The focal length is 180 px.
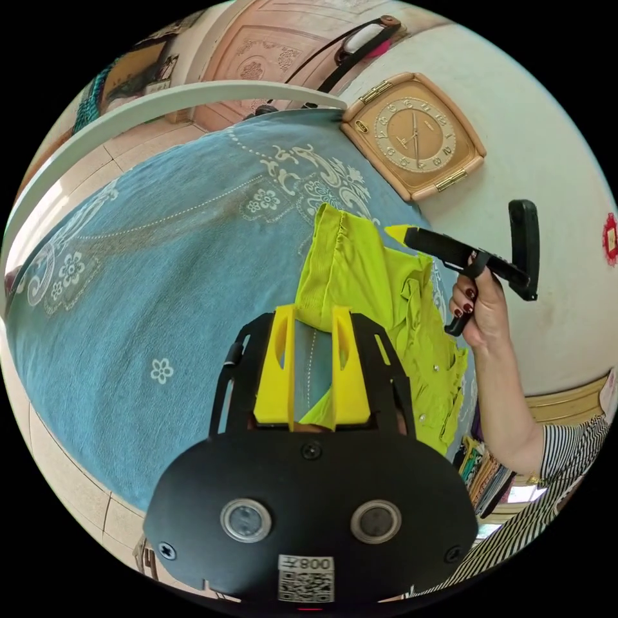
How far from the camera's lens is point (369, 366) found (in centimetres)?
8.1

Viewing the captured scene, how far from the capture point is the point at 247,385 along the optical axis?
7.2 cm

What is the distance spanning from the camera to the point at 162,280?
0.12 meters

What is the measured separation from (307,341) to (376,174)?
495 millimetres

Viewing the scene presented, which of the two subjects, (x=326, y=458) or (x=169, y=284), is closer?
(x=326, y=458)

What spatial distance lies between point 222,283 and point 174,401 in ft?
0.36

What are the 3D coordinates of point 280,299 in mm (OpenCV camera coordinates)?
(-33, -15, 183)

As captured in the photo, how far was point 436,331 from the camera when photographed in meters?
0.34

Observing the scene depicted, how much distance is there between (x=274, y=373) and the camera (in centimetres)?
7.8

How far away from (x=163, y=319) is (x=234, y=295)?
66mm

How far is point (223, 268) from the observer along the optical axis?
0.497ft

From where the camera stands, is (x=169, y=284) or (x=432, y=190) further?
(x=432, y=190)

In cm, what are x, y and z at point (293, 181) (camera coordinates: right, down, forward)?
(-2.8, -19.1, 22.0)

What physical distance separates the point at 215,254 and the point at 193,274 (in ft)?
0.09

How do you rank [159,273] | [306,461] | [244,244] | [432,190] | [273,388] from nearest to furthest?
1. [306,461]
2. [273,388]
3. [159,273]
4. [244,244]
5. [432,190]

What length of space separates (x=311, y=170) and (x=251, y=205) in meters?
0.15

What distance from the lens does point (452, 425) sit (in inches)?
13.25

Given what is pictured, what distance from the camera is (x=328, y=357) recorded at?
19.7 centimetres

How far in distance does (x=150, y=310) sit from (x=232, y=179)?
0.17m

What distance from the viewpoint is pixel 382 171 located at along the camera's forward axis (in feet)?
1.33

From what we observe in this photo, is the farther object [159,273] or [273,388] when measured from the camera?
[159,273]

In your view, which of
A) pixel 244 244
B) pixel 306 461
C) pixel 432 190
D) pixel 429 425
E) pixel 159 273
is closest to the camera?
pixel 306 461

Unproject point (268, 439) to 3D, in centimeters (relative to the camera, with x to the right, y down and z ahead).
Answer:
(-1.5, 4.1, 5.0)
